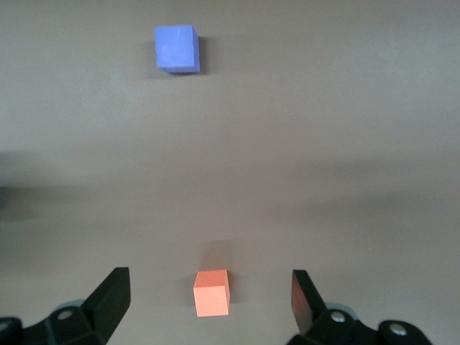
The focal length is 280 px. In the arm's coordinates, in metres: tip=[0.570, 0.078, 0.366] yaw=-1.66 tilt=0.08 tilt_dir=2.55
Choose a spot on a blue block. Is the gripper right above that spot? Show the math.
Blue block: pixel (176, 41)
Going straight down, the gripper lands at: (232, 168)
Offset right in the picture ≈ -0.081 m
Offset up in the picture ≈ 0.211 m
Picture right, in the arm's axes = (cos(yaw), sin(yaw)) = (cos(-1.66), sin(-1.66)) = (-0.089, -0.996)
Picture up, in the arm's axes = (-sin(yaw), cos(yaw)) = (0.996, -0.089)
Move = offset right × picture right + offset up × picture up = -0.081 × (-0.089, -0.996) + 0.211 × (0.996, -0.089) = (0.217, 0.062) m
Target = tip + move = (0.570, 0.078) + (0.217, 0.062) = (0.787, 0.140) m
Distance to move = √(0.217² + 0.062²) = 0.226 m
Lined up (within 0.02 m)? 0.226 ≥ 0.02, so no
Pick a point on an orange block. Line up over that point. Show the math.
Orange block: pixel (211, 290)
Going straight down, the gripper lands at: (232, 168)
Offset right in the picture ≈ -0.039 m
Offset up in the picture ≈ -0.224 m
Picture right, in the arm's axes = (cos(yaw), sin(yaw)) = (cos(-1.66), sin(-1.66)) = (-0.089, -0.996)
Picture up, in the arm's axes = (-sin(yaw), cos(yaw)) = (0.996, -0.089)
Move = offset right × picture right + offset up × picture up = -0.039 × (-0.089, -0.996) + (-0.224) × (0.996, -0.089) = (-0.220, 0.059) m
Target = tip + move = (0.570, 0.078) + (-0.220, 0.059) = (0.350, 0.137) m
Distance to move = √((-0.220)² + 0.059²) = 0.228 m
Already lined up (within 0.02 m)? 0.228 ≥ 0.02, so no
